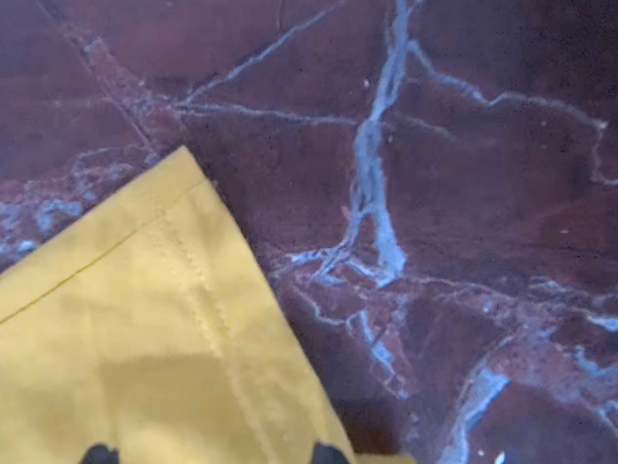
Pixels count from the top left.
<question>Point (596, 248) from point (294, 298), distance?
A) 8.4 centimetres
B) 4.9 centimetres
C) 2.9 centimetres</question>
<answer>A</answer>
<question>Tell me if point (328, 182) is beyond 20 centimetres from the camera.
A) Yes
B) No</question>
<answer>B</answer>
<question>Point (285, 251) to point (333, 33), how far?
A) 46.4 centimetres
B) 11.6 centimetres
C) 23.2 centimetres
D) 5.8 centimetres</question>
<answer>D</answer>
<question>Depth estimate for point (27, 289), please.
A) 14.6 centimetres
B) 7.1 centimetres</question>
<answer>A</answer>
<question>Tell me how far into the scene point (596, 248) sits, measured from the camera.
A) 10.3 centimetres
B) 49.1 centimetres
C) 17.4 centimetres
D) 29.2 centimetres</question>
<answer>C</answer>
